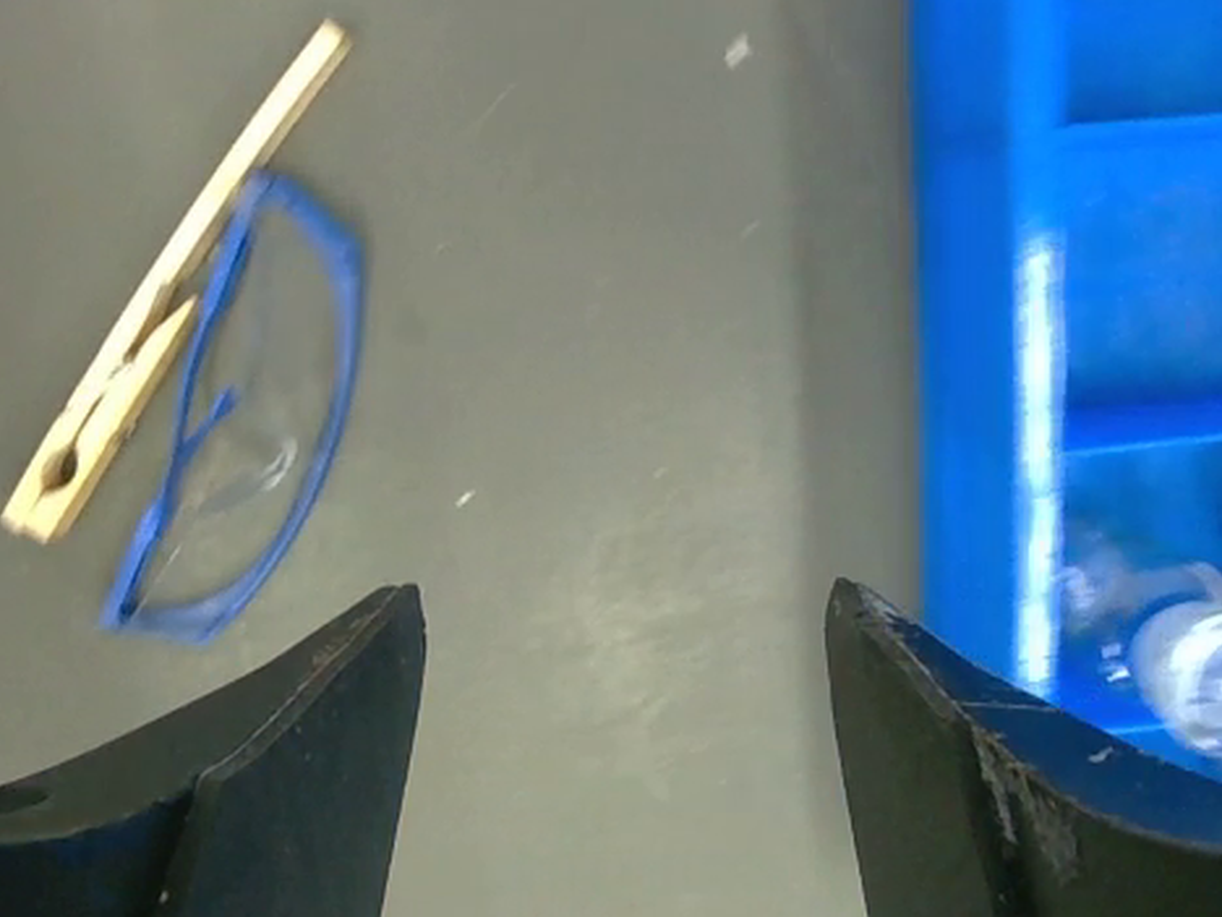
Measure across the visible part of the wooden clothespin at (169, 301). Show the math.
Real size ≈ 18.0 cm
Opposite edges: (25, 533), (341, 29)
Size in pixels = √((341 − 25)² + (533 − 29)²) = 595 px
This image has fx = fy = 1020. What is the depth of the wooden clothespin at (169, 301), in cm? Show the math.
Depth = focal length × real size / size in pixels = 1020 × 18.0 / 595 = 30.9 cm
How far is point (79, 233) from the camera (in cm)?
30.6
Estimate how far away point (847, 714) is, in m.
0.132
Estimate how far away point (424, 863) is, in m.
0.356
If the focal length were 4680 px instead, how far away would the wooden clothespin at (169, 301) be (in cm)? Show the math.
Depth = focal length × real size / size in pixels = 4680 × 18.0 / 595 = 141.6 cm
